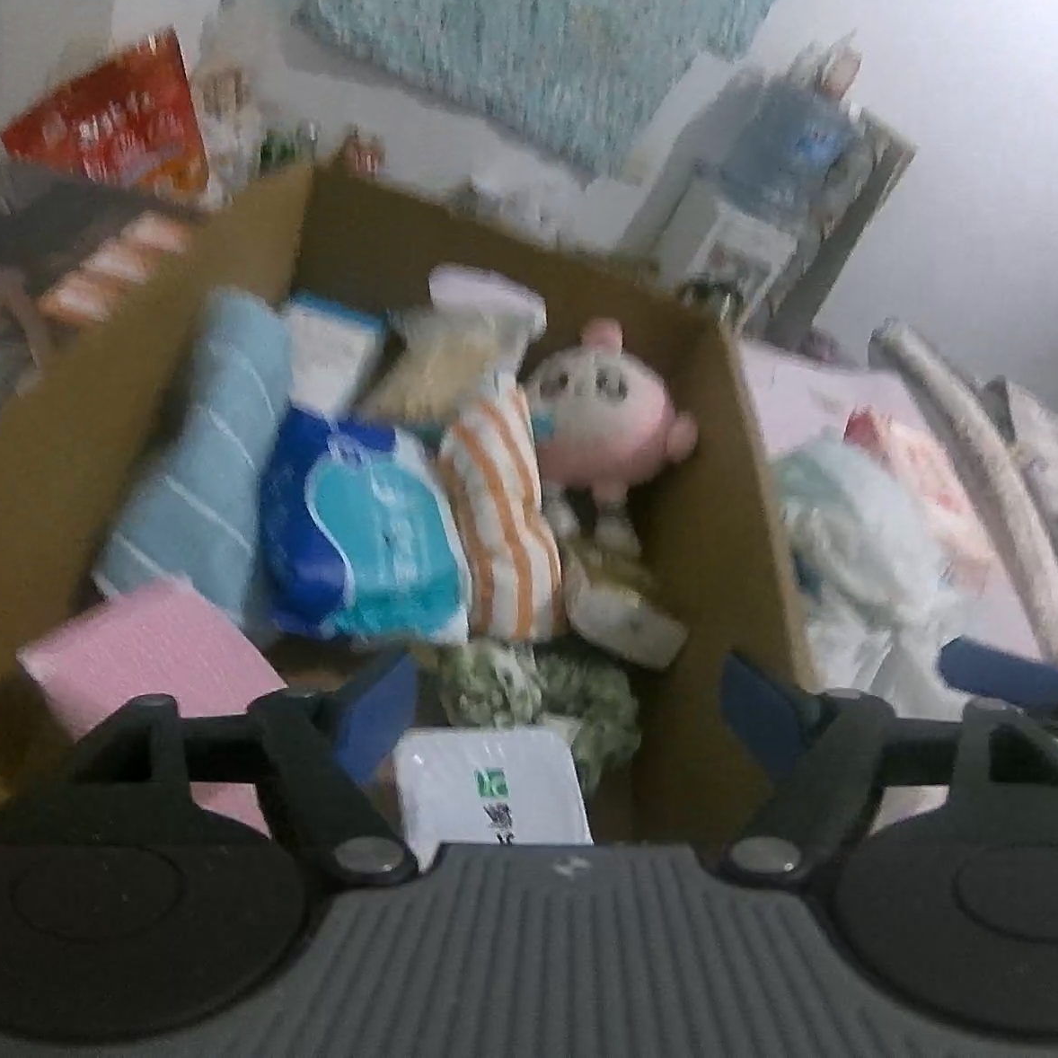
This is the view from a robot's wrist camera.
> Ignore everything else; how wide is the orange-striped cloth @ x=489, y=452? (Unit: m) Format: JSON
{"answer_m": 0.039}
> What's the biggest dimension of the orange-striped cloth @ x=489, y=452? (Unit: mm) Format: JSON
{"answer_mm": 114}
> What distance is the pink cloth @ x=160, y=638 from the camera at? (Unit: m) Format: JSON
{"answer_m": 0.187}
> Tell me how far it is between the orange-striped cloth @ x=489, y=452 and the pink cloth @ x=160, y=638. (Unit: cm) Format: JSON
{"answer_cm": 16.6}
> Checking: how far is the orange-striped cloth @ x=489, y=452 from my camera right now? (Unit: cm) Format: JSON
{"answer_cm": 30.5}
